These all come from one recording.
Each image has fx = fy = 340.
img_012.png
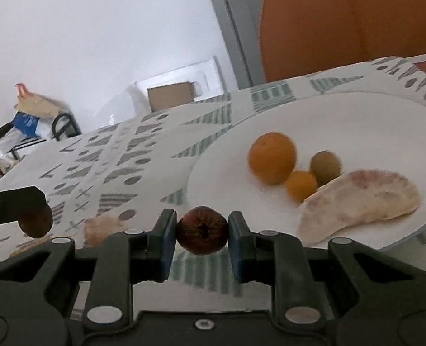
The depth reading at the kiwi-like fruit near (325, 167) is 24.4 centimetres.
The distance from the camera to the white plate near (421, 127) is 22.7 centimetres.
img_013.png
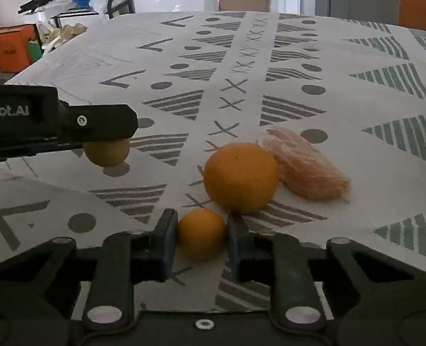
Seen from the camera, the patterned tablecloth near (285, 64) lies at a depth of 29.3 centimetres.
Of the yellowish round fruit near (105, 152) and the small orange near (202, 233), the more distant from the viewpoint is the yellowish round fruit.
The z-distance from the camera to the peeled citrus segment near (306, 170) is 18.0 centimetres.
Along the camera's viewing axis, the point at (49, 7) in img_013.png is 159.4 centimetres out.
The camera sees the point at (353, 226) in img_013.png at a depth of 16.8 centimetres.
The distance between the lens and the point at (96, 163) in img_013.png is 18.4 centimetres.
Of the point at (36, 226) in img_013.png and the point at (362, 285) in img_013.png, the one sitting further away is the point at (36, 226) in img_013.png.
